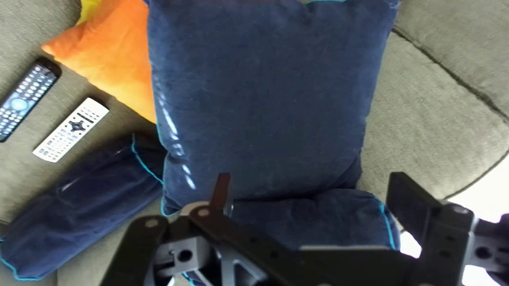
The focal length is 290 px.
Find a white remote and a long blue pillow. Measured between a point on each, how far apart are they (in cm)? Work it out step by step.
White remote: pixel (70, 130), depth ≈ 66.6 cm
Long blue pillow: pixel (85, 202), depth ≈ 66.6 cm
Offset across the image ≈ 16.9 cm
Depth offset = 66.6 - 66.6 = 0.0 cm
Total distance = √(offset across the image² + depth offset²) = √(16.9² + 0.0²) = 16.9 cm
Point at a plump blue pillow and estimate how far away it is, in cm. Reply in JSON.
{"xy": [314, 219], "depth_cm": 51.4}
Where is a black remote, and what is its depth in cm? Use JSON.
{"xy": [26, 99], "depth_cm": 58.3}
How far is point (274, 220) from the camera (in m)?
0.515
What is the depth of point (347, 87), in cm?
46.6
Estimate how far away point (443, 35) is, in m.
0.699
